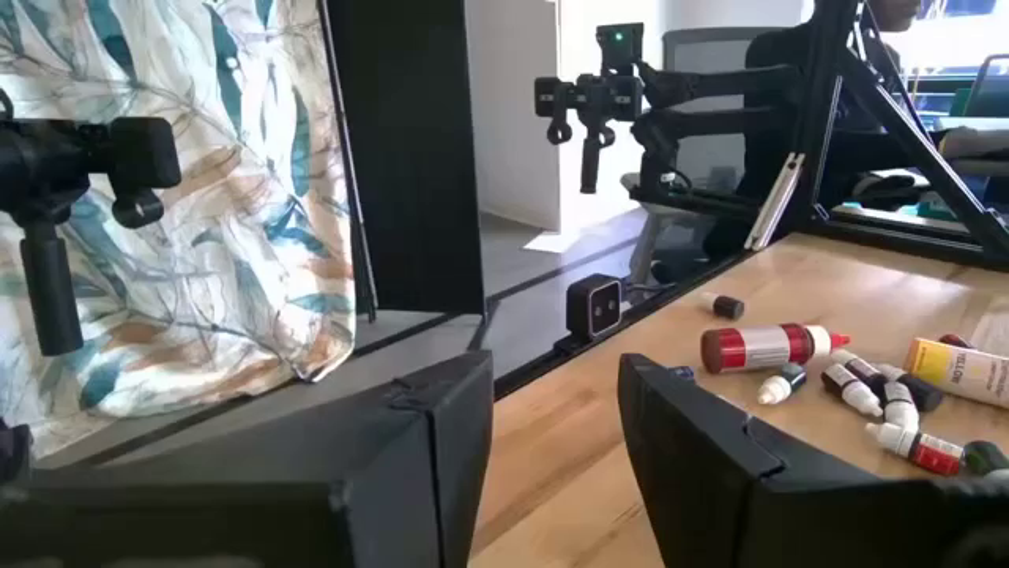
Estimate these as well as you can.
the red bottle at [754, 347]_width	0.03 m
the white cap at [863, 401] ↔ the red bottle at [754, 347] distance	0.08 m
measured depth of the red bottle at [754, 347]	0.40 m
